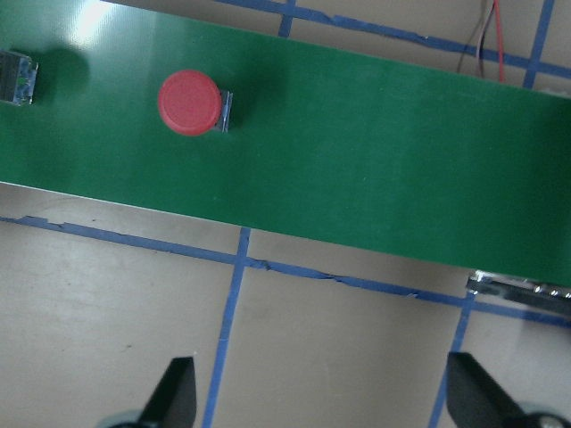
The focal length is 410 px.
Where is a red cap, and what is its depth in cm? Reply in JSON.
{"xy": [189, 95], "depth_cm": 27.4}
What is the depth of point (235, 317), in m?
0.42
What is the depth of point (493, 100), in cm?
31.9
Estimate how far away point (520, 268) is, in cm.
34.0
